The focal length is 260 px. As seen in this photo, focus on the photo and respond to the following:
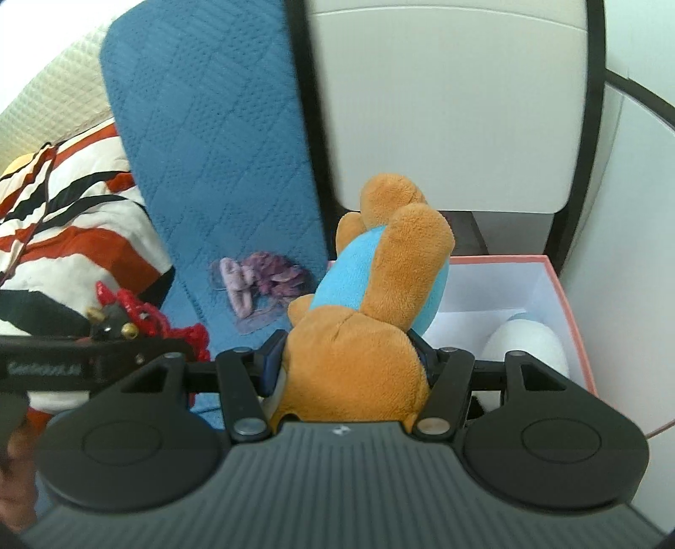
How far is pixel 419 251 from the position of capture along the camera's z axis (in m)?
0.108

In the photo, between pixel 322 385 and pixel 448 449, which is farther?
pixel 322 385

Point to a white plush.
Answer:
(527, 346)

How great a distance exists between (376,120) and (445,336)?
287 mm

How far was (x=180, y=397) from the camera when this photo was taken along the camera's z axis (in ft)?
0.222

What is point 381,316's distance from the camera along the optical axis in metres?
0.111

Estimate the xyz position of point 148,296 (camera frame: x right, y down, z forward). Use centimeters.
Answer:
(-40.2, 3.9, 46.7)

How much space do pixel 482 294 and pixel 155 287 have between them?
616mm

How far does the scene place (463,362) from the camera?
0.285ft

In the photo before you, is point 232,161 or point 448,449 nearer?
point 448,449

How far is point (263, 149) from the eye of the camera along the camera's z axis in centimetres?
28.9

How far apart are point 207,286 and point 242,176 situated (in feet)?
0.784

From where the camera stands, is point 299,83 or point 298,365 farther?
point 299,83

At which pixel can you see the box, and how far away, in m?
[552, 310], 0.247 m

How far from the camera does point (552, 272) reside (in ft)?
0.816

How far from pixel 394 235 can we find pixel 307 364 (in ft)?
0.212

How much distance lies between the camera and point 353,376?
94 millimetres

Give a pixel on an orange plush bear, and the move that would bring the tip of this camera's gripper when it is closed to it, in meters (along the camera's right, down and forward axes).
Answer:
[367, 338], offset (0.012, -0.013, -0.030)

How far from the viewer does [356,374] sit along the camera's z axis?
0.309 ft

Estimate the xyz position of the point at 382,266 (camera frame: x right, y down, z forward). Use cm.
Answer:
(2.1, -0.5, 11.1)
